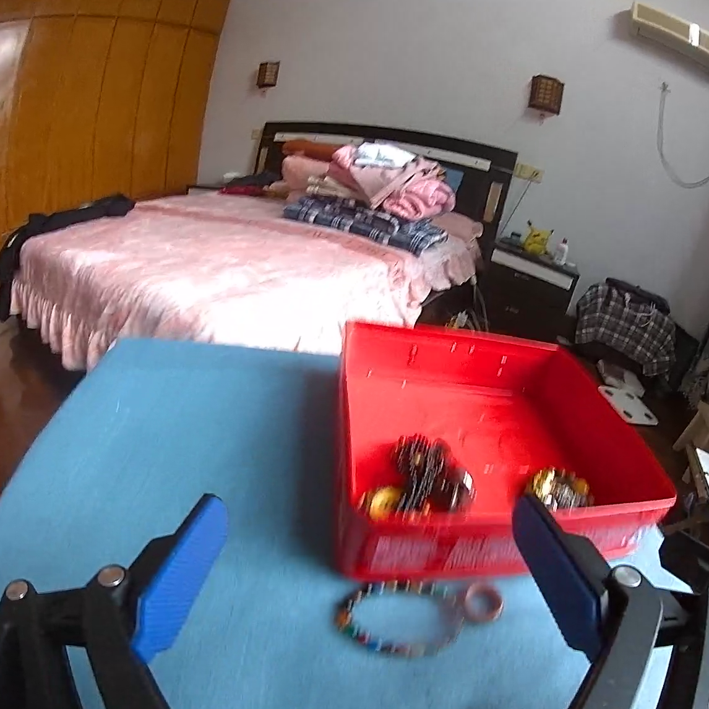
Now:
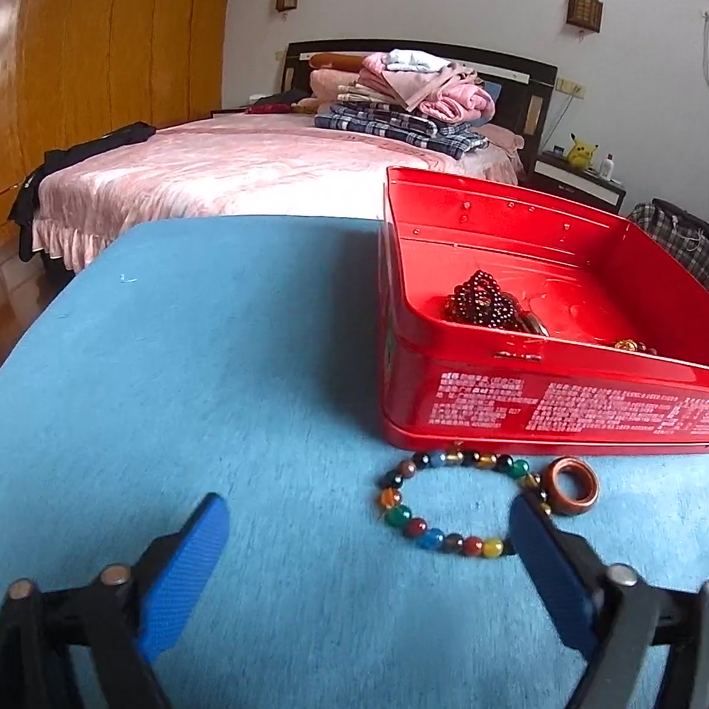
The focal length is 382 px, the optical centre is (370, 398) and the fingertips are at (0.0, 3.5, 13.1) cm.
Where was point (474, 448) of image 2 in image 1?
[407, 578]
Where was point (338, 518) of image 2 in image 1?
[305, 632]
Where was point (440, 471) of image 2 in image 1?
[381, 596]
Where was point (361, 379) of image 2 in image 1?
[320, 522]
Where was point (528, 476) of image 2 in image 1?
[447, 598]
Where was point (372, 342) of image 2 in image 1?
[331, 482]
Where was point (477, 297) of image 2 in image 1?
[413, 457]
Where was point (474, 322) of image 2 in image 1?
[409, 479]
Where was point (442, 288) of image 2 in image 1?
[388, 435]
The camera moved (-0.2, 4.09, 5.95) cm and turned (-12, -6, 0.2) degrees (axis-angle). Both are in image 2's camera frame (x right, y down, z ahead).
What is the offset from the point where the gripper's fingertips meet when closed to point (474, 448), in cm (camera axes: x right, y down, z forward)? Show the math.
In image 1: (407, 578)
Lens distortion: too large to triangulate
Estimated depth ≈ 15.9 cm
Right of the camera ≈ 4.5 cm
Down from the camera ≈ 2.2 cm
From the fingertips = (right, down, depth) − fingertips = (4.5, 2.2, 15.9) − (0.0, 3.5, 13.1) = (4.5, -1.3, 2.8) cm
Would closing now pinch that exact spot? no
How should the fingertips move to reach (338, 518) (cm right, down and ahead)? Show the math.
In image 1: (305, 632)
Lens distortion: too large to triangulate
Estimated depth ≈ 13.9 cm
Right of the camera ≈ -1.2 cm
Down from the camera ≈ 4.6 cm
From the fingertips = (right, down, depth) − fingertips = (-1.2, 4.6, 13.9) − (0.0, 3.5, 13.1) = (-1.2, 1.1, 0.8) cm
Would closing now pinch that exact spot? maybe
